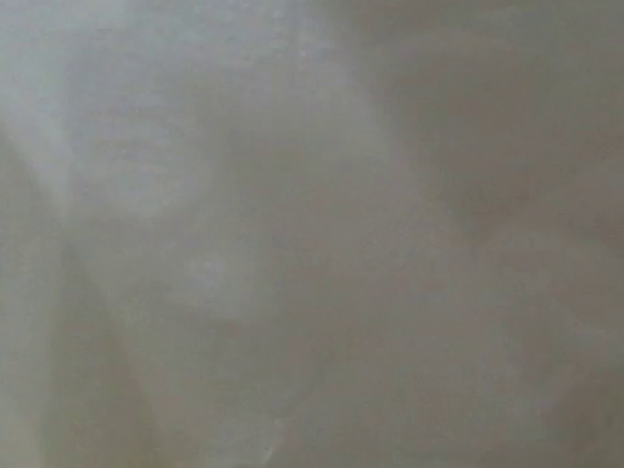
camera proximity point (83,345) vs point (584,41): point (584,41)
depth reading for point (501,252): 0.078 meters
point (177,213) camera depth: 0.086 meters
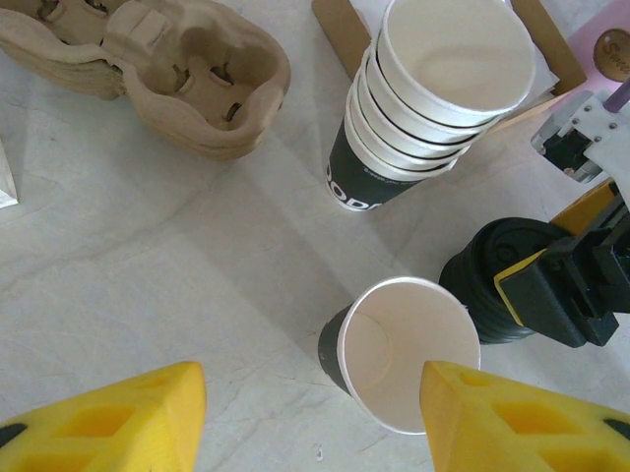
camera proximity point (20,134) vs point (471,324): point (471,324)
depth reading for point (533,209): 0.408 meters
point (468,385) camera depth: 0.076 meters
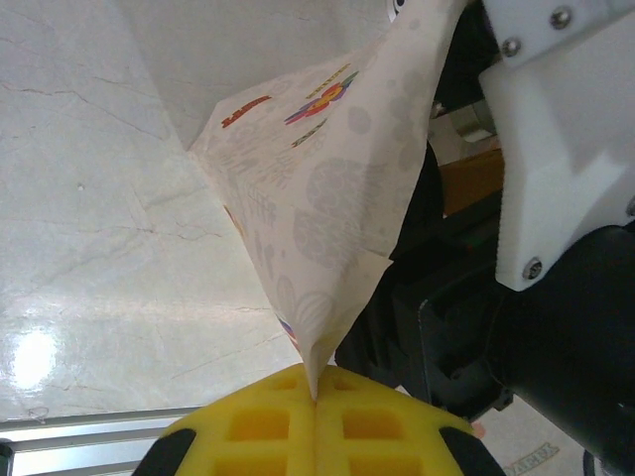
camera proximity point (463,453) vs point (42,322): point (463,453)
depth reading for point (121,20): 0.249 meters
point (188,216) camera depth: 0.297 meters
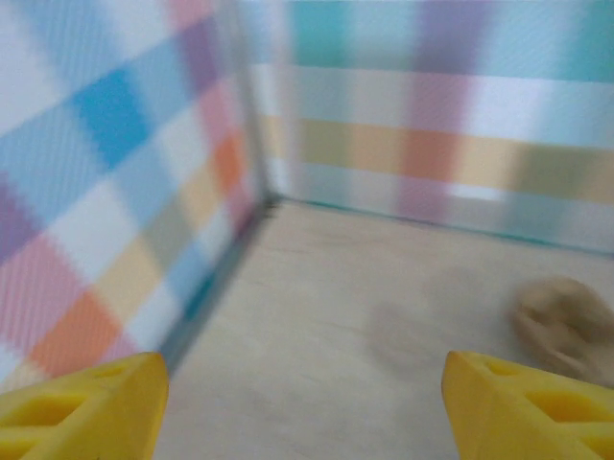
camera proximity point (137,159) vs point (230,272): point (137,159)
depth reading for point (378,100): 0.560 meters
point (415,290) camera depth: 0.558 meters
